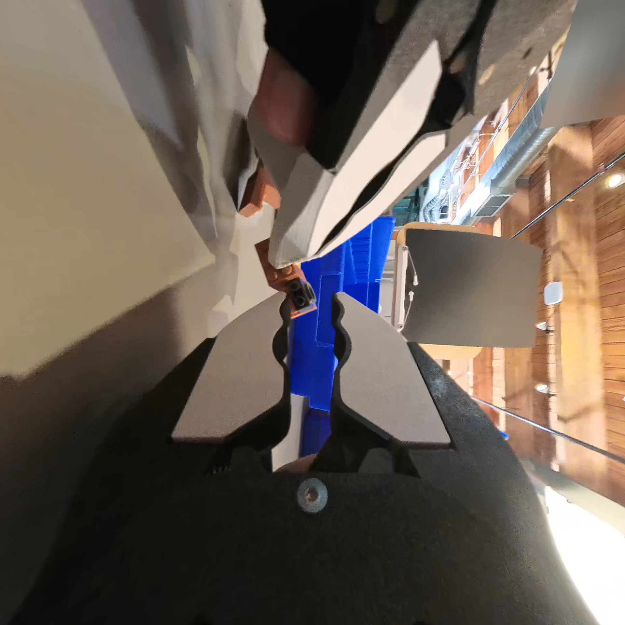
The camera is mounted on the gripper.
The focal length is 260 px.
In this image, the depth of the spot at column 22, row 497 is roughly 63 mm.
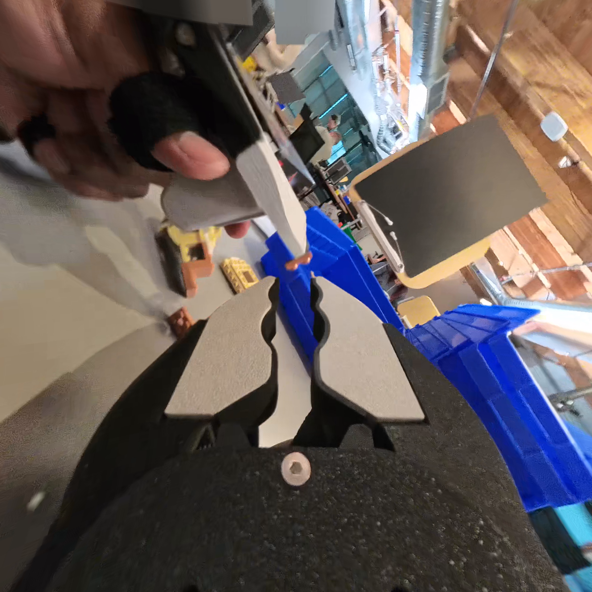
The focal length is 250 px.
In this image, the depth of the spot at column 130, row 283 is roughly 163 mm.
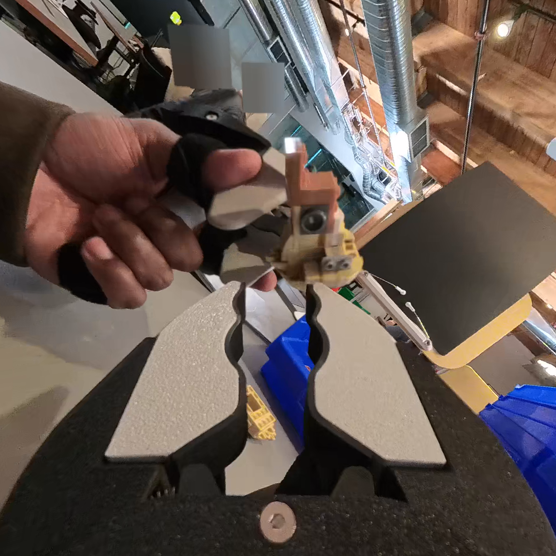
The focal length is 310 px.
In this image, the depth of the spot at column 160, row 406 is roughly 70 mm.
